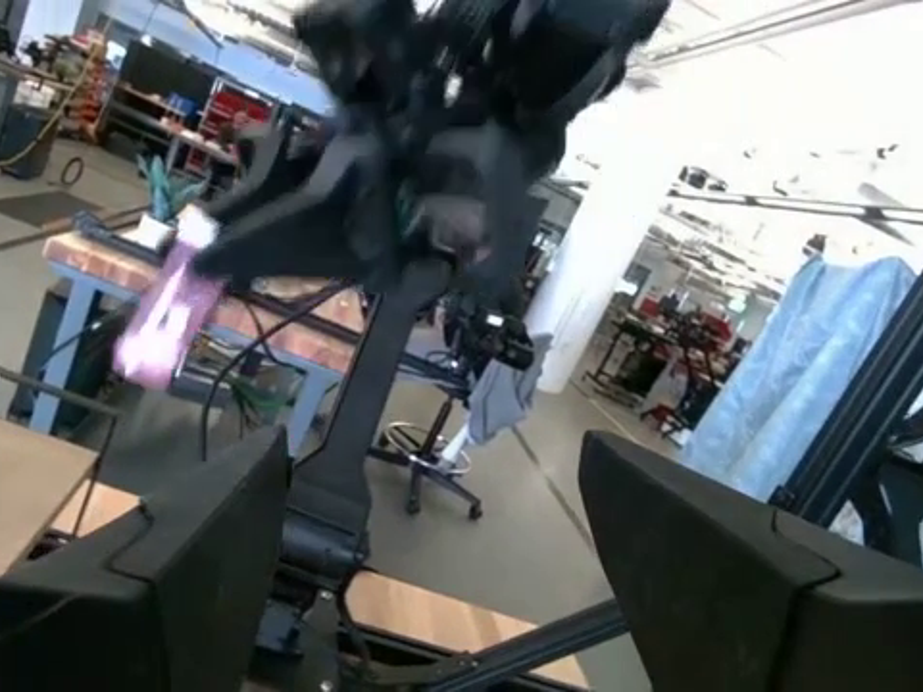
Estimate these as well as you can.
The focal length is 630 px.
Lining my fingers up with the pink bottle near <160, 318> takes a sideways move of ninety-nine millimetres left.
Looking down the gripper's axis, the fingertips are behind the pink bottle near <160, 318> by one hundred thirty-three millimetres.
